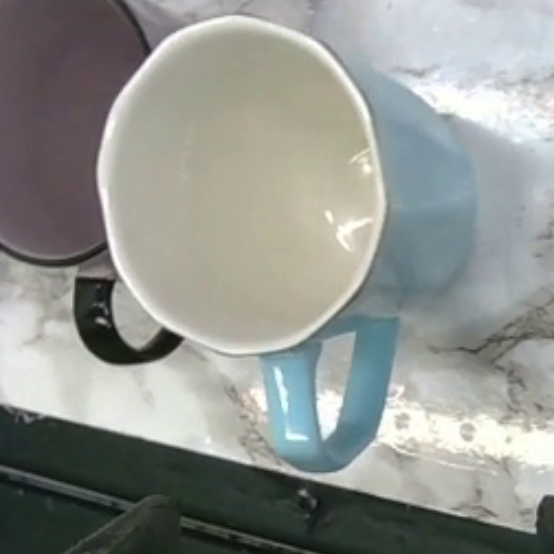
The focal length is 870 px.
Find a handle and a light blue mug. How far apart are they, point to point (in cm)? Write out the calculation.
Handle: pixel (291, 370), depth ≈ 22.8 cm
Light blue mug: pixel (286, 194), depth ≈ 24.6 cm
Offset across the image ≈ 5.1 cm
Depth offset = 24.6 − 22.8 = 1.8 cm
Distance = √(offset across the image² + depth offset²) = √(5.1² + 1.8²) = 5.4 cm
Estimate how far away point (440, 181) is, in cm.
24.5
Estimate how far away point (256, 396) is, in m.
0.351
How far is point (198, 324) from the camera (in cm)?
22.7
